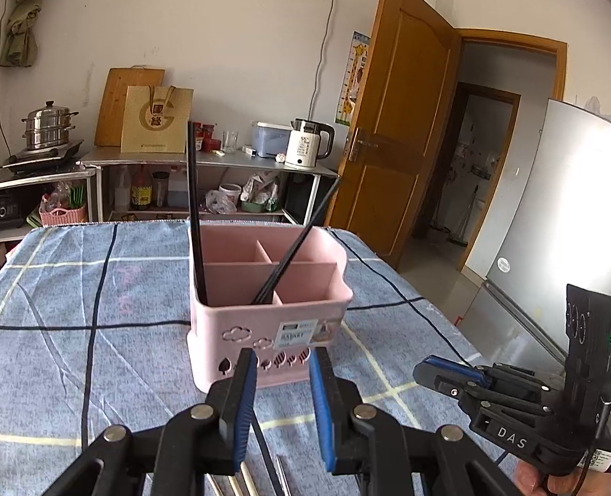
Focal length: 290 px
Q: How far does pixel (167, 334) lie from the point of view of this shot?
A: 0.30 m.
Q: How far does pixel (426, 291) lie from the point of view of this shot?
A: 2.13 m.
Q: How far does pixel (421, 251) lie from the point of view of this shot?
A: 2.96 m.
Q: How far does pixel (255, 364) lie from the point of view of this shot?
A: 0.11 m.
Q: How far does pixel (487, 88) lie from the point of view of this shot?
A: 2.25 m.
Q: How far does pixel (374, 374) lie from the point of view of this shot?
A: 0.32 m.
Q: At what distance from the camera does pixel (409, 183) appear?
A: 1.76 m.
Q: How far is pixel (487, 88) located from pixel (409, 183)?
A: 1.85 m.
